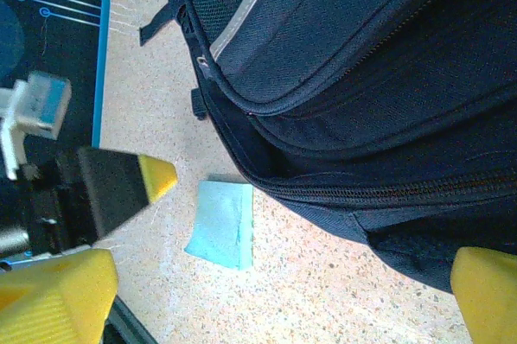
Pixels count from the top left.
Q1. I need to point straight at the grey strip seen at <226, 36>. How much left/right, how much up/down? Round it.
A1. Left by 3 centimeters and up by 4 centimeters.

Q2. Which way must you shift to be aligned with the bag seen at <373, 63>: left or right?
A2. Right.

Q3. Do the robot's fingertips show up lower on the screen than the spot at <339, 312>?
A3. No.

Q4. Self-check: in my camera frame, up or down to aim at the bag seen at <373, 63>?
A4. Up.

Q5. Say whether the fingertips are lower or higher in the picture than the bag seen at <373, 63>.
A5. Lower.

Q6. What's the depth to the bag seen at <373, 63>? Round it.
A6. 14 centimeters.

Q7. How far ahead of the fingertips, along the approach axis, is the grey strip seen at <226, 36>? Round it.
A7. 11 centimeters.

